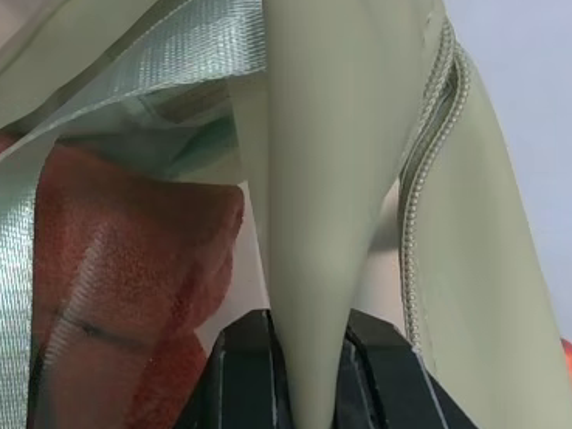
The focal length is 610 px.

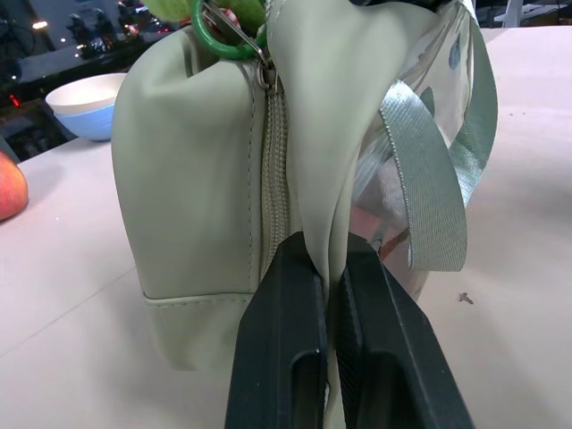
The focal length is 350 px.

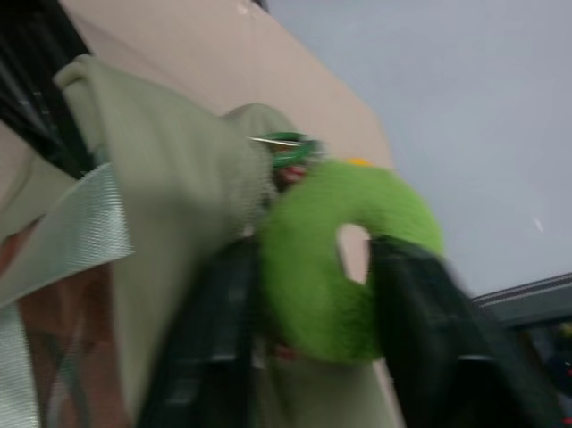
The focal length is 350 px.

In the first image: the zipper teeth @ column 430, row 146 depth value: 5 inches
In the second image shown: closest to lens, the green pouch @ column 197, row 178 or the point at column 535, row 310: the green pouch @ column 197, row 178
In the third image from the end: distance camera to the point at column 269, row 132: 3 inches
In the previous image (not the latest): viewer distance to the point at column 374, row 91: 3 inches
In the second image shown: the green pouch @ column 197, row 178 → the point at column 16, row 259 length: 13 inches
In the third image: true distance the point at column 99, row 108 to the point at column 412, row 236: 3 inches
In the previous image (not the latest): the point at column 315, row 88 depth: 3 inches
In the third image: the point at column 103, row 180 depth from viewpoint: 3 inches
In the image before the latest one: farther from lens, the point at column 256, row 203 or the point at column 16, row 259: the point at column 16, row 259
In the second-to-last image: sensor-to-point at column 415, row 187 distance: 4 inches
